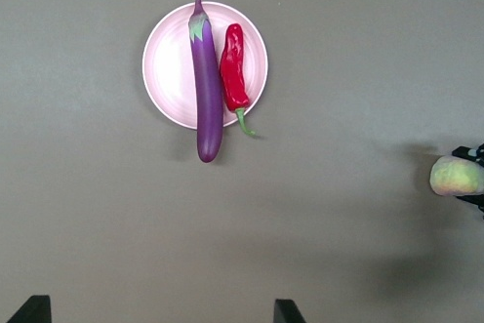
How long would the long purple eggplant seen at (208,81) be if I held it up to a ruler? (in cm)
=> That's around 24.6 cm.
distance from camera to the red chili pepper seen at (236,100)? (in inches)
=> 23.0 in from the camera.
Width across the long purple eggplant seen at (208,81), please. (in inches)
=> That'd be about 1.5 in.
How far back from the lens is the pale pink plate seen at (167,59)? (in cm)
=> Depth: 61.5 cm.
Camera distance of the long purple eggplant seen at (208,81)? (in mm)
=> 569 mm.
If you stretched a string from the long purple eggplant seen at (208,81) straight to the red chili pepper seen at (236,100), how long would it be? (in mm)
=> About 53 mm, straight-line.
